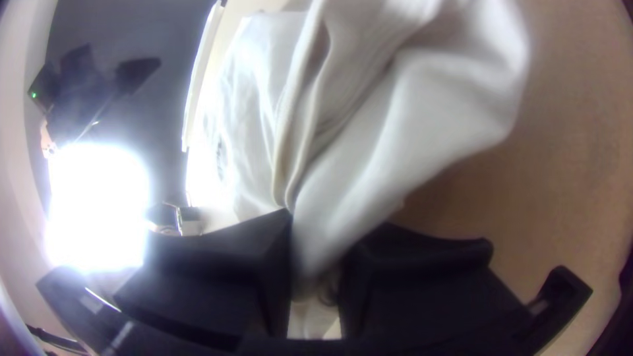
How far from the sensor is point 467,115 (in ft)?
0.249

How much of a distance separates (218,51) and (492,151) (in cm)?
57.9

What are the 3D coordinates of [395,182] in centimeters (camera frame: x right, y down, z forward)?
(2.6, 1.0, 7.2)

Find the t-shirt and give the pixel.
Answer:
(395, 125)

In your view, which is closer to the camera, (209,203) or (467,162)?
(467,162)

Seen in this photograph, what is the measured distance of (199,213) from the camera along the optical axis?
0.552m

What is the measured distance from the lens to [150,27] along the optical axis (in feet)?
3.278

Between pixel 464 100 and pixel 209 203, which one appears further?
pixel 209 203

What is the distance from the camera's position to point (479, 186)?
8.7cm

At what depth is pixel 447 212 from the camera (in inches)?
3.91

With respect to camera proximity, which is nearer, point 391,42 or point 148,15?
point 391,42

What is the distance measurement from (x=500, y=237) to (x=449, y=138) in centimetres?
5.9

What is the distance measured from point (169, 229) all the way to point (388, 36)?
651mm

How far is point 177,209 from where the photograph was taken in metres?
0.532

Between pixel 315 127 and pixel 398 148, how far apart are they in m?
0.034

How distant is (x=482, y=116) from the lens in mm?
75

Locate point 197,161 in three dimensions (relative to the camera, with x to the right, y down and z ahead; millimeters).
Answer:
(-336, 30, 574)

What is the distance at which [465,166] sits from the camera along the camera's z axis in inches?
3.67
